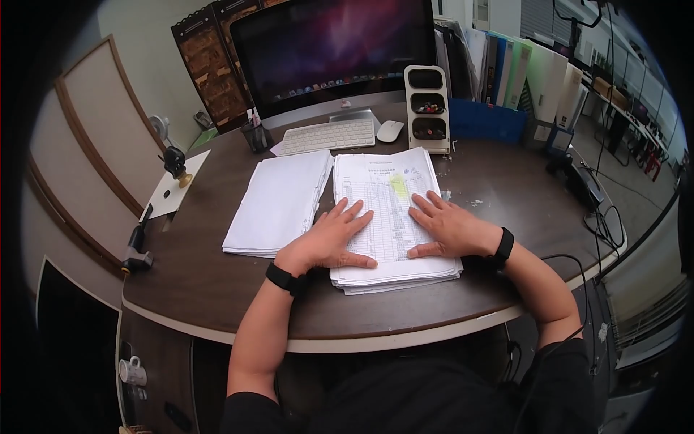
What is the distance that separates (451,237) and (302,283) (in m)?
0.26

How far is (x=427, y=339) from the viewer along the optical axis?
30.8cm

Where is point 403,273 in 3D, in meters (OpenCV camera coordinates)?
(0.074, 0.080, 0.344)

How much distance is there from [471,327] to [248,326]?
35.0 centimetres

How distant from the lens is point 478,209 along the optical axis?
417 mm

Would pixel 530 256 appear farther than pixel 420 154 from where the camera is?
No

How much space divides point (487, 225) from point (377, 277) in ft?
0.63

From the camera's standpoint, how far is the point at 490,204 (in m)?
0.42

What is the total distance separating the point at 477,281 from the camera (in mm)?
333

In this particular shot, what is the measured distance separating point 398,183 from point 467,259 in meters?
0.21

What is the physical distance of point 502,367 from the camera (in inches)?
13.54

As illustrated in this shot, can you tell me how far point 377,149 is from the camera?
56.2 cm

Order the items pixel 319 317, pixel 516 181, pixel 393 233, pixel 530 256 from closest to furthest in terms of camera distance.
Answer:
pixel 530 256 < pixel 319 317 < pixel 393 233 < pixel 516 181

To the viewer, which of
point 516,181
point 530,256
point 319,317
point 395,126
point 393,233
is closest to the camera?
point 530,256

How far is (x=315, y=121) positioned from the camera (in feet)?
2.27

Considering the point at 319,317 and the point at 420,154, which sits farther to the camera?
the point at 420,154

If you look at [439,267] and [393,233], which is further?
[393,233]

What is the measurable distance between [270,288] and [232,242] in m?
0.20

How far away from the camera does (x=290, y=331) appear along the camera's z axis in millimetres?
329

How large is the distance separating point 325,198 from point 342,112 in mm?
410

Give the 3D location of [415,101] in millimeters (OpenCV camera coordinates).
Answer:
(139, -294, 465)

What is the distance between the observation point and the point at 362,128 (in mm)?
595

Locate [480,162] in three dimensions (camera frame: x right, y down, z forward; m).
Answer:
(0.321, -0.159, 0.500)
